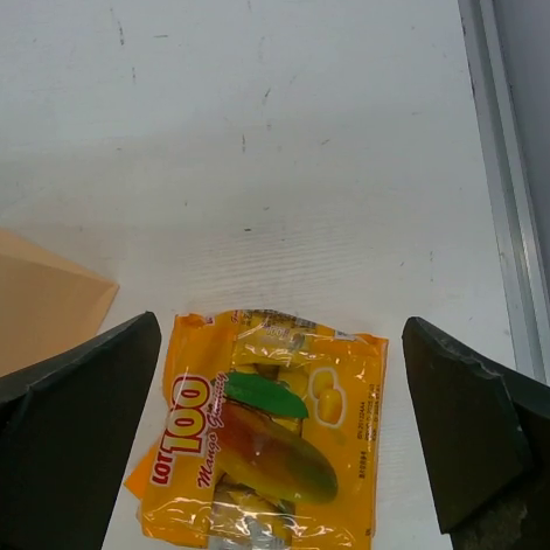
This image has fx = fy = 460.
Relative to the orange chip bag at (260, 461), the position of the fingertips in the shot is higher.
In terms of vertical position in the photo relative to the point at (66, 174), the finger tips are further down.
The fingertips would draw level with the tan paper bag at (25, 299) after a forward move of 0.062 meters.
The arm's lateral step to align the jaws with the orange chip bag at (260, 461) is 0.016 meters left.
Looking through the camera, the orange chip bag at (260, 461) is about 0.270 meters away.
